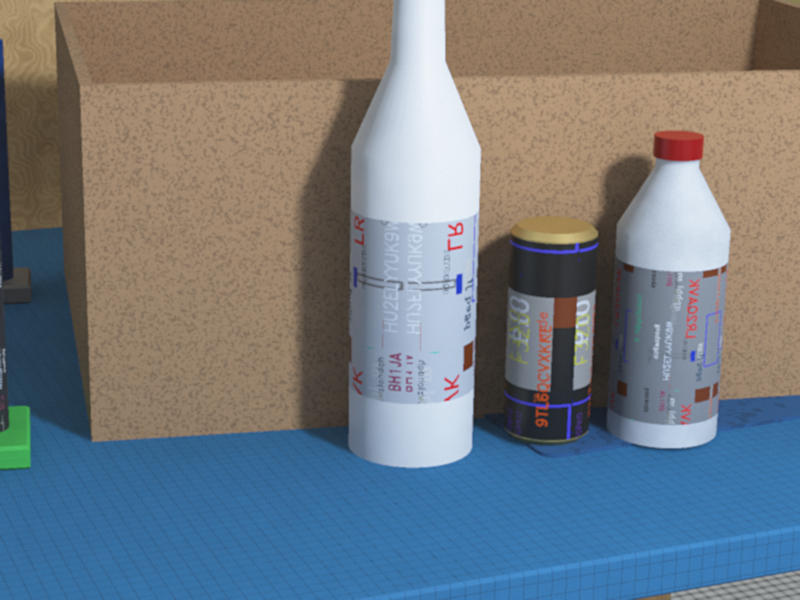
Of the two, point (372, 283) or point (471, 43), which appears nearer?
point (372, 283)

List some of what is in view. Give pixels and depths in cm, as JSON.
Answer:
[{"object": "bottle", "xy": [669, 303], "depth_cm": 107.5}]

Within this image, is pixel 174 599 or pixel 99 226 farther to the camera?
pixel 99 226

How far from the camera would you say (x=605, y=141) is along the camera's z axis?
1.12m

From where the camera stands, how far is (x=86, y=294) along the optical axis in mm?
1083

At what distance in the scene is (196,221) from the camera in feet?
3.54

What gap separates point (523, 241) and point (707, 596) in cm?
202.3

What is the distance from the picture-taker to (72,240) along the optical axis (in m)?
1.26

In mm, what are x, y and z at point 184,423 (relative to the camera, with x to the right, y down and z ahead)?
(-134, 77, 1112)

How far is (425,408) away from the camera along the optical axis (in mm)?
1060

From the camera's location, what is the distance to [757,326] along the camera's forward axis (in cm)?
118.0

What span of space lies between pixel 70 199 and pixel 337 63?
0.30 meters

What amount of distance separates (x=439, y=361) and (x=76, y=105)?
0.27 m

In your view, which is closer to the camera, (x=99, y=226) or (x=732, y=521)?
(x=732, y=521)

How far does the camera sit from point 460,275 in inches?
41.27

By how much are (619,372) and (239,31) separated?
50.3cm

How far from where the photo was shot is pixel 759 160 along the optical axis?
1.15 meters

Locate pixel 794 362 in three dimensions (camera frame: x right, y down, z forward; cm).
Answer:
(26.2, 4.2, 119.3)
